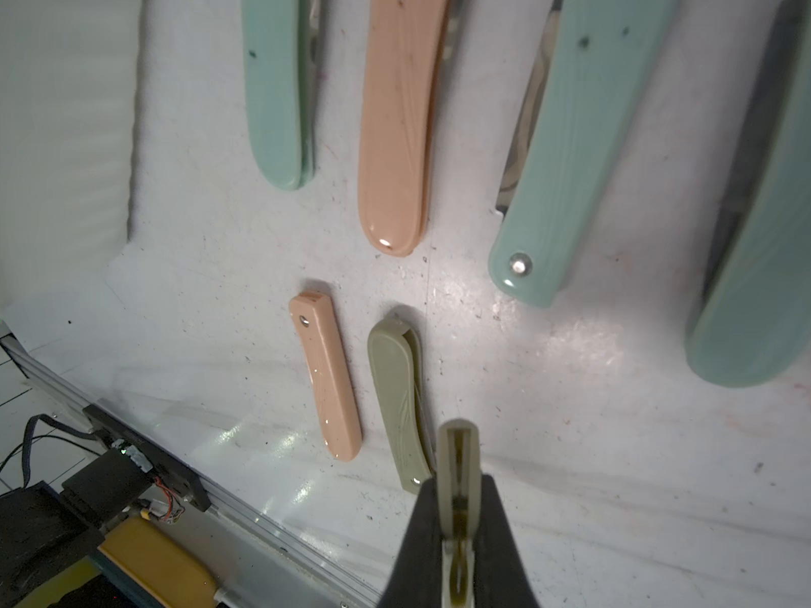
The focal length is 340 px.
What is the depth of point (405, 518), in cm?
21.9
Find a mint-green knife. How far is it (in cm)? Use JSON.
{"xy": [602, 39], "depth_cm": 6.7}
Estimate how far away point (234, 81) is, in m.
0.120
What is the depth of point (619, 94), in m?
0.070
